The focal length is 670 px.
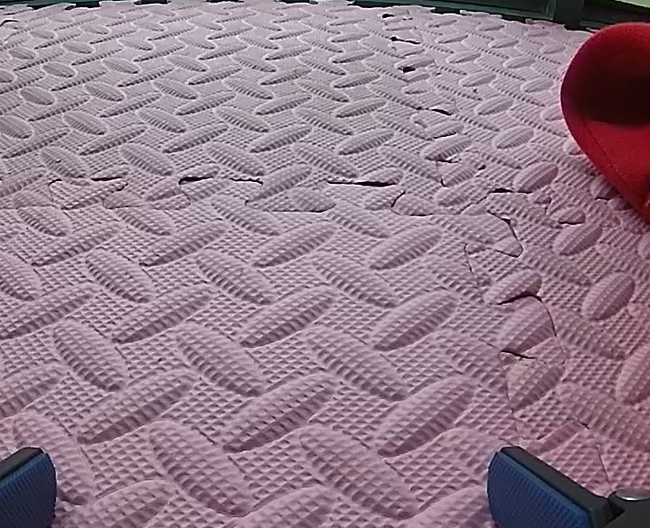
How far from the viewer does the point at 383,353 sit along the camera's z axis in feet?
0.625

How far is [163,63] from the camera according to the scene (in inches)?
14.28

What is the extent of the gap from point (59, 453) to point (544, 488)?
0.114m

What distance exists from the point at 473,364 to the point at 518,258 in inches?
2.41

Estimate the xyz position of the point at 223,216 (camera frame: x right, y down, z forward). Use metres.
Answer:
(-0.037, -0.017, 0.245)

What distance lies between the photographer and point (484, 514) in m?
0.148

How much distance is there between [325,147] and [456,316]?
0.115 meters

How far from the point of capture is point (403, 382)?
0.182 metres

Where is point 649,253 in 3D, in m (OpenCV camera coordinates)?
(0.128, -0.005, 0.242)

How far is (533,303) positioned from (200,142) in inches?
6.24

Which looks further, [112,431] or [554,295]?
[554,295]

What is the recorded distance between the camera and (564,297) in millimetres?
217

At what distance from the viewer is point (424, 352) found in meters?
0.191

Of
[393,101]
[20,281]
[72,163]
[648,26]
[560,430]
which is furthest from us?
[393,101]

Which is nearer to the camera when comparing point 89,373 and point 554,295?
point 89,373

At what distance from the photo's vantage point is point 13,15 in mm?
458

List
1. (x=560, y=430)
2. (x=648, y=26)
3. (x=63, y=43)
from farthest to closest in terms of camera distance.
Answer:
(x=63, y=43)
(x=648, y=26)
(x=560, y=430)

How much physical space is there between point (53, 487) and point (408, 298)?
4.77 inches

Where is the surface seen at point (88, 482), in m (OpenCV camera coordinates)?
(-0.056, 0.052, 0.148)

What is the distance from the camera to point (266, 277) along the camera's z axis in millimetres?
216

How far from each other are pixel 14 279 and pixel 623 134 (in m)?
0.250

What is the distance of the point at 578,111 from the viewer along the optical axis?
0.947ft

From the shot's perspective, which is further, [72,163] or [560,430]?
[72,163]
